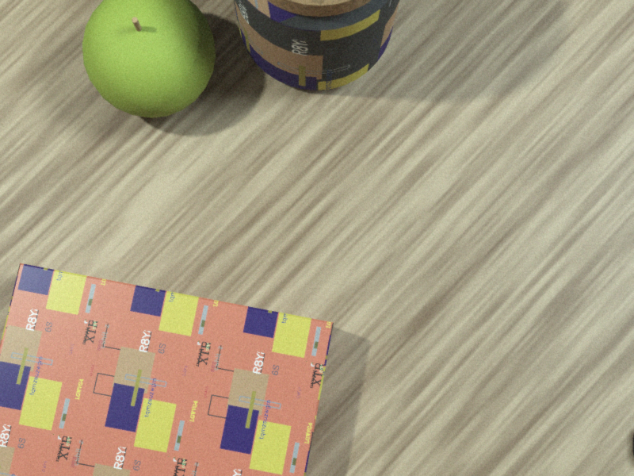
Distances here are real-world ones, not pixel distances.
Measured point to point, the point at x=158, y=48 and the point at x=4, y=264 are 13 cm apart.
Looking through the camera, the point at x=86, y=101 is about 45 cm away.
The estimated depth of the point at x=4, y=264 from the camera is 44 cm.
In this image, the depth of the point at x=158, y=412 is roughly 40 cm.
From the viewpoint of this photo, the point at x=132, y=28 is 40 cm away.
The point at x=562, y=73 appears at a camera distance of 46 cm.
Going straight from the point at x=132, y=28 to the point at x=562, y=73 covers 21 cm.
